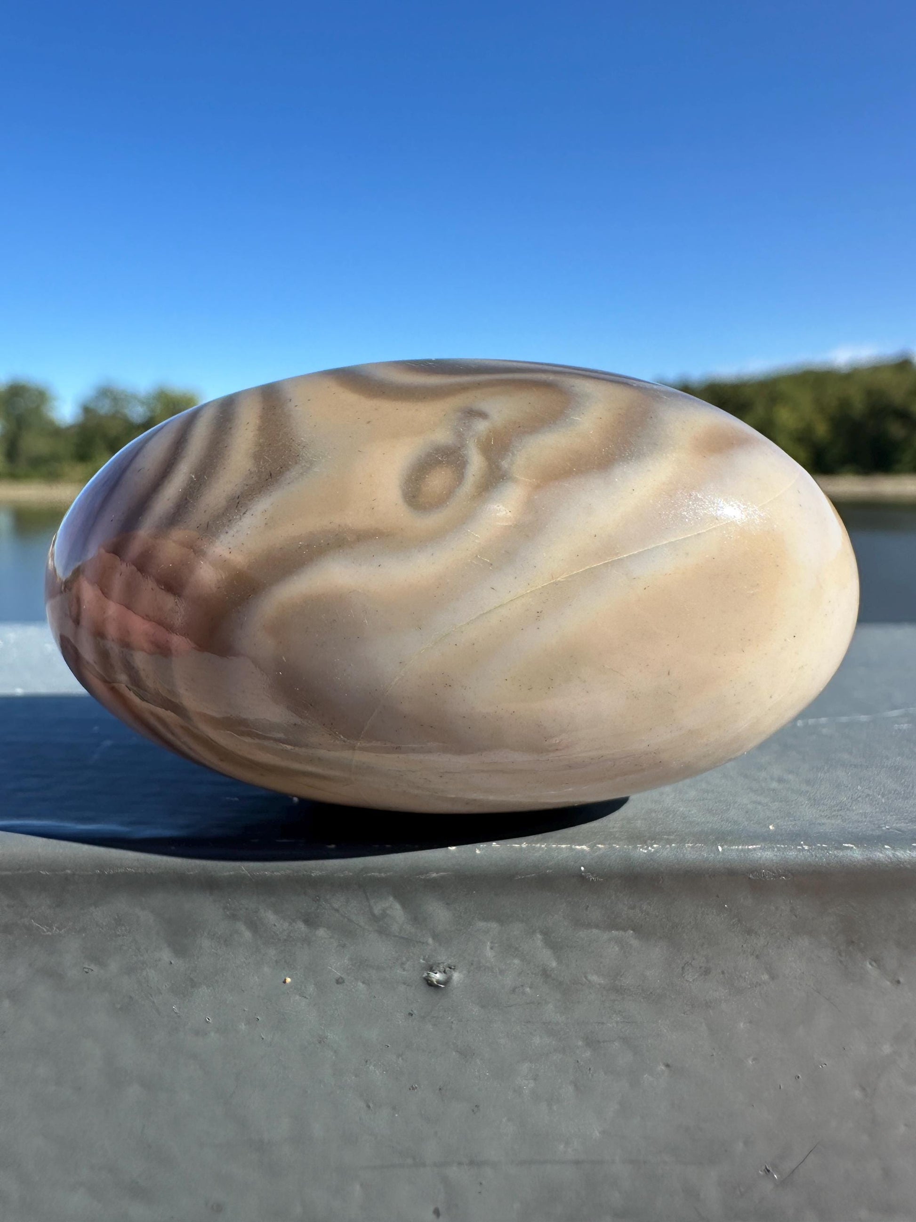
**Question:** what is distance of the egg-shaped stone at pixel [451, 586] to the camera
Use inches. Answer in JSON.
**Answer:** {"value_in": 4.5}

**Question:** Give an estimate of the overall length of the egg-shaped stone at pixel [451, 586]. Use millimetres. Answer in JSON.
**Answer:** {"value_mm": 73}

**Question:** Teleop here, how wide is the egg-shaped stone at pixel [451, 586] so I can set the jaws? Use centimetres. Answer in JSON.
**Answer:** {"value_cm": 4.0}

